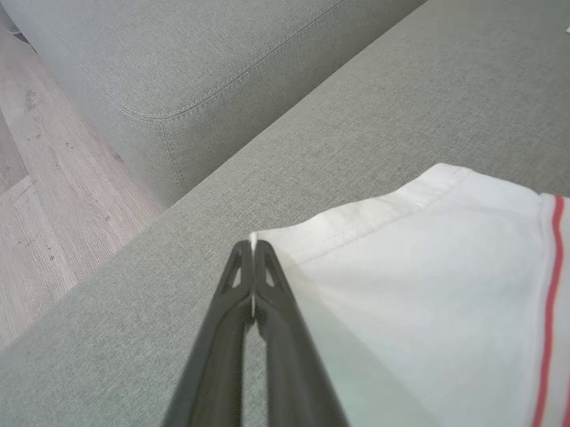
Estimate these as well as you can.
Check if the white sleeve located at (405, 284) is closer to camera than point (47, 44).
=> Yes
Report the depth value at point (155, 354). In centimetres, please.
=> 15.7 cm or so.
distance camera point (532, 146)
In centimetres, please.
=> Roughly 19.2 cm.
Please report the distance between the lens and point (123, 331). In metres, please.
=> Depth: 0.169 m.
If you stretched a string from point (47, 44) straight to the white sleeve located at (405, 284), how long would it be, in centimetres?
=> Best guess: 68.7 cm.
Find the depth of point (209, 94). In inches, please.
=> That's 13.0 in.
